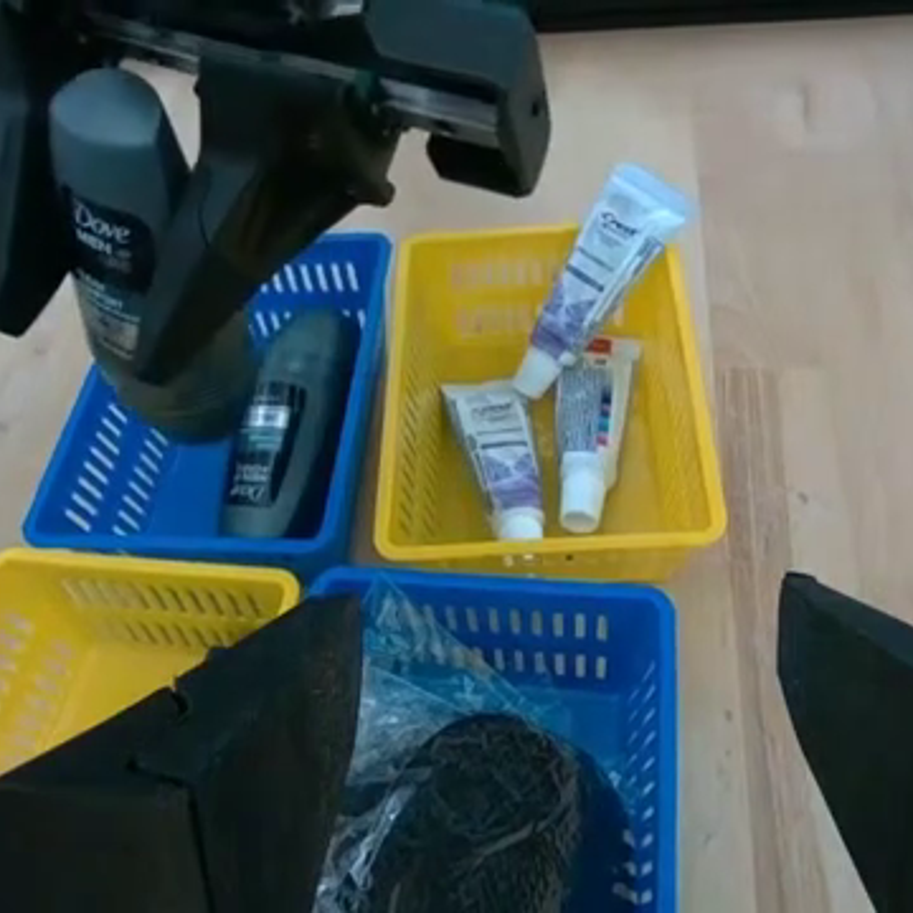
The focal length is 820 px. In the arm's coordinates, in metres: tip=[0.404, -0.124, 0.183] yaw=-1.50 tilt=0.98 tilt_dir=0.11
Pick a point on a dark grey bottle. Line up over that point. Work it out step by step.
Dark grey bottle: pixel (102, 204)
Where the gripper would land: (558, 831)
Gap right in the image ≈ -0.099 m
Gap up in the image ≈ 0.107 m
Image right, in the arm's axes = (cos(yaw), sin(yaw)) = (cos(-1.50), sin(-1.50)) = (0.071, -0.997)
Image up, in the arm's axes = (-sin(yaw), cos(yaw)) = (0.997, 0.071)
Move = gap right × image right + gap up × image up = -0.099 × (0.071, -0.997) + 0.107 × (0.997, 0.071) = (0.100, 0.106) m
Goal = tip + move = (0.404, -0.124) + (0.100, 0.106) = (0.504, -0.018) m
Distance to move = √(0.100² + 0.106²) = 0.146 m
Lined up already (within 0.02 m)? 0.146 ≥ 0.02, so no
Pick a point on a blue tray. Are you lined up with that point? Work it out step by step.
Blue tray: pixel (153, 467)
Where the gripper would land: (558, 831)
Gap right in the image ≈ -0.165 m
Gap up in the image ≈ 0.157 m
Image right, in the arm's axes = (cos(yaw), sin(yaw)) = (cos(-1.50), sin(-1.50)) = (0.071, -0.997)
Image up, in the arm's axes = (-sin(yaw), cos(yaw)) = (0.997, 0.071)
Move = gap right × image right + gap up × image up = -0.165 × (0.071, -0.997) + 0.157 × (0.997, 0.071) = (0.145, 0.176) m
Goal = tip + move = (0.404, -0.124) + (0.145, 0.176) = (0.549, 0.052) m
Distance to move = √(0.145² + 0.176²) = 0.228 m
Lined up (within 0.02 m)? 0.228 ≥ 0.02, so no
